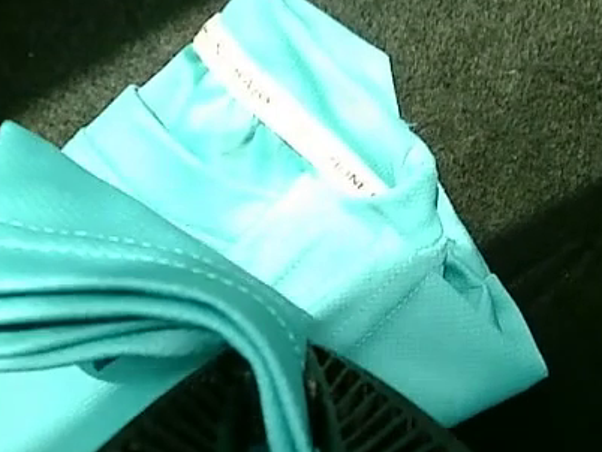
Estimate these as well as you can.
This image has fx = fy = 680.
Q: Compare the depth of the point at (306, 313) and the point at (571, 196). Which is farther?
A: Out of the point at (306, 313) and the point at (571, 196), the one further from the camera is the point at (571, 196).
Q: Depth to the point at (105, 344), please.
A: The camera is separated from the point at (105, 344) by 12.5 cm.
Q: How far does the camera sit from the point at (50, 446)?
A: The distance from the camera to the point at (50, 446) is 13.1 cm.
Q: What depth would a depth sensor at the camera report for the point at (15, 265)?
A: The point at (15, 265) lies at roughly 11.9 cm from the camera.
